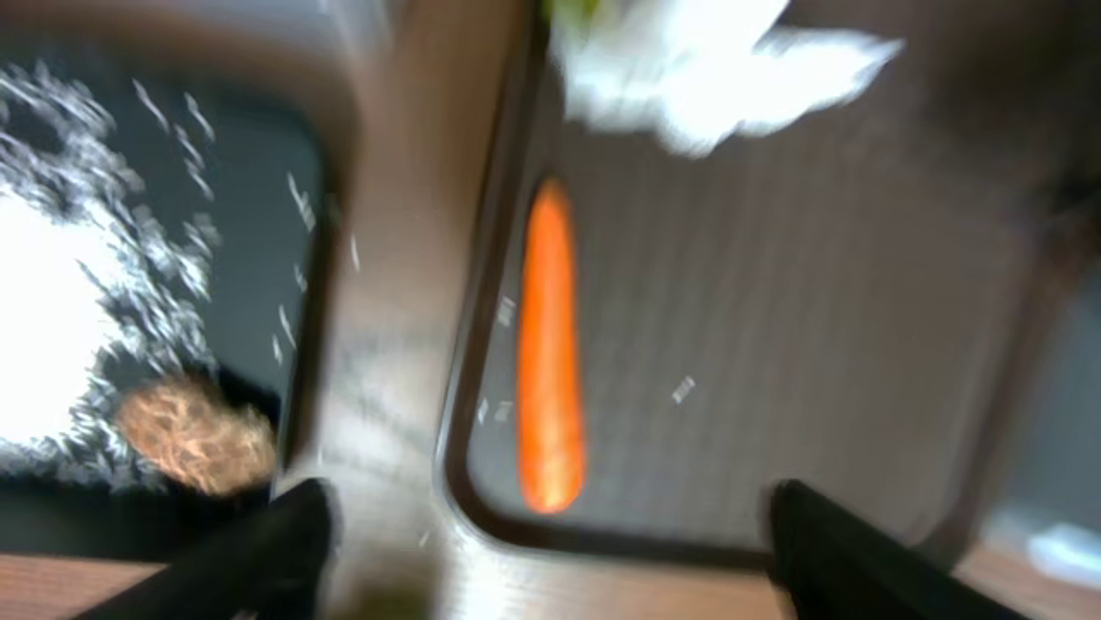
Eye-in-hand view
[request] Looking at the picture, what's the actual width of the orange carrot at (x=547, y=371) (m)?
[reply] Approx. 0.026 m
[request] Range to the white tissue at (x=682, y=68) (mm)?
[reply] Approx. 229 mm
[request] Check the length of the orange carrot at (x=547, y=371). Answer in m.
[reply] Approx. 0.147 m
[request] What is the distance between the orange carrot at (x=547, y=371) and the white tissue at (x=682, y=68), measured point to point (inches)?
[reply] Approx. 5.5 in
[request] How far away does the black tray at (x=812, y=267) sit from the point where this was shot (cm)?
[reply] Approx. 28.5 cm
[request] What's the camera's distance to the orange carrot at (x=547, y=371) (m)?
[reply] Approx. 0.248 m
